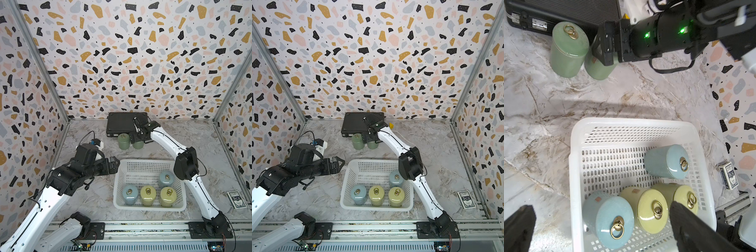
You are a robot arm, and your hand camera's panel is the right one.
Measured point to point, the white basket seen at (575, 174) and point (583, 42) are 25 cm apart.
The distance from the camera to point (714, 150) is 66 cm.
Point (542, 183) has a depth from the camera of 26 cm.
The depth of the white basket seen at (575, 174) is 21 cm.
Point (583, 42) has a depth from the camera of 30 cm.
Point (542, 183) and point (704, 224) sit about 29 cm from each other.
